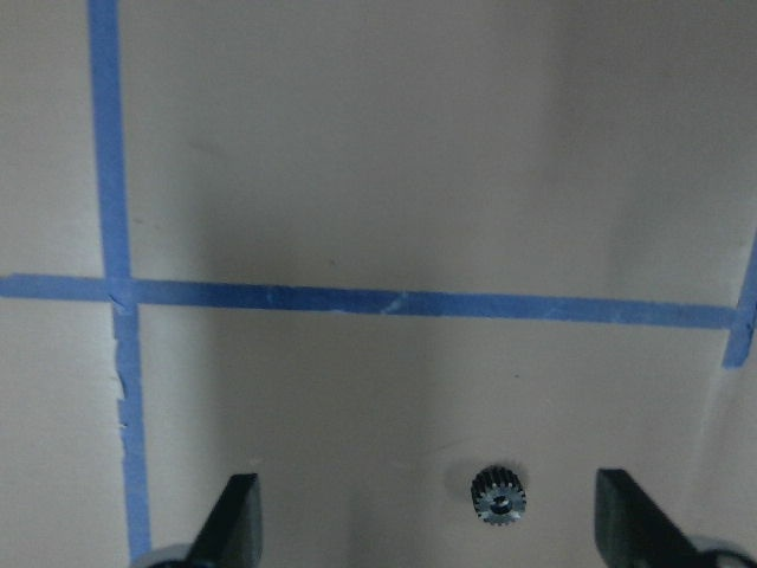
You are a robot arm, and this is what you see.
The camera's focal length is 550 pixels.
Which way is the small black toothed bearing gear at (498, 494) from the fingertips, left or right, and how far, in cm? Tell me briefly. It comes to 3.5 cm right.
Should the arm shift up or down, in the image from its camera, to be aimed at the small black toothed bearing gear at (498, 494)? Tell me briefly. Down, toward the small black toothed bearing gear at (498, 494).
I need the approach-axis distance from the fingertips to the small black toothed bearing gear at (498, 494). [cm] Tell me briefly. Around 6.3 cm forward.
